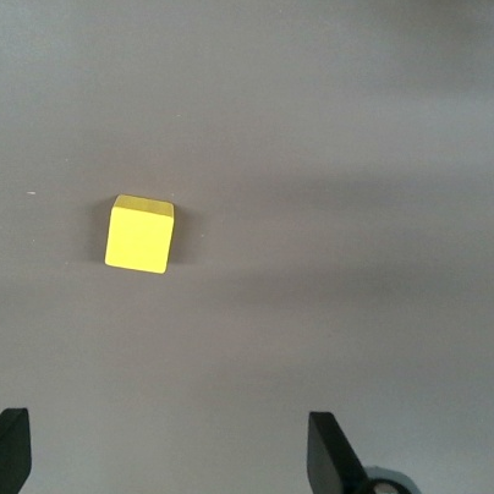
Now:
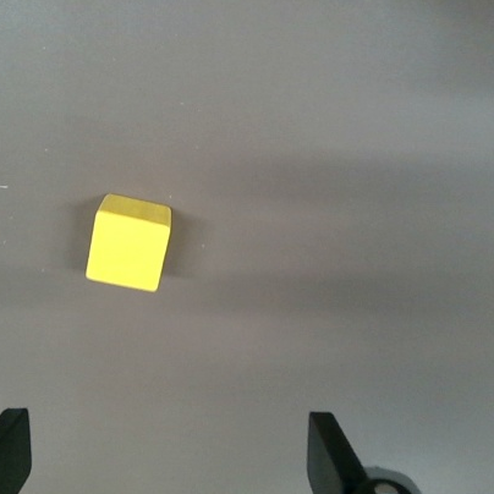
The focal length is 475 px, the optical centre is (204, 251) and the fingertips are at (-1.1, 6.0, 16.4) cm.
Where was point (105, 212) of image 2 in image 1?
[119, 207]
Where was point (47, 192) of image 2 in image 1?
[68, 195]
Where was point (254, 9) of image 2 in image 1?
[235, 35]
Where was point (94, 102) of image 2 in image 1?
[106, 118]
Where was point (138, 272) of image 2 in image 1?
[148, 257]
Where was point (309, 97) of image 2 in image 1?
[287, 105]
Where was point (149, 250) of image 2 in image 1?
[156, 239]
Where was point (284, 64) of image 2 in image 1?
[263, 79]
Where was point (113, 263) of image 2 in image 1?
[126, 251]
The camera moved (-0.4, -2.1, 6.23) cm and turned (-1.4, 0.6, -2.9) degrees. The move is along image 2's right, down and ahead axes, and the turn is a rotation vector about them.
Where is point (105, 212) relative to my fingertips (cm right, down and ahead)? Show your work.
Same point in image 1: (119, 207)
Lens distortion: small
With the camera's turn undone = (119, 207) rotated by (1.4, -0.6, 2.9) degrees = (116, 191)
Disparity in y = 191 - 212 = -21 px
Pixels from centre = 191 - 251 = -60 px
Depth = (focal length · move down - pixels from centre · move ahead) / disparity = (475 · (-2.1) - (-60) · 6.23) / (-21) = (-997.5 - (-373.8)) / (-21) = -623.7 / (-21) = 29.7 cm
Right of the camera = (x - centre x) · depth / focal length = (105 - 204) · 29.7 / 475 = -6.2 cm
Down from the camera = (y - centre y) · depth / focal length = (212 - 251) · 29.7 / 475 = -2.4 cm
Offset = (right, down, depth) - fingertips = (-6.2, -2.4, 29.7) - (-1.1, 6.0, 16.4) = (-5.1, -8.4, 13.3) cm
Would the fingertips close on that exact spot? no
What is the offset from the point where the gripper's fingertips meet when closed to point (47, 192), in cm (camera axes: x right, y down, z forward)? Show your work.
Same point in image 1: (68, 195)
Lens distortion: small, but there's too little parallax to triangulate reliably
Estimated depth ≈ 34.5 cm
Right of the camera = (x - centre x) · depth / focal length = (47 - 204) · 34.5 / 475 = -11.4 cm
Down from the camera = (y - centre y) · depth / focal length = (192 - 251) · 34.5 / 475 = -4.3 cm
Offset = (right, down, depth) - fingertips = (-11.4, -4.3, 34.5) - (-1.1, 6.0, 16.4) = (-10.3, -10.3, 18.1) cm
Would the fingertips close on that exact spot? no
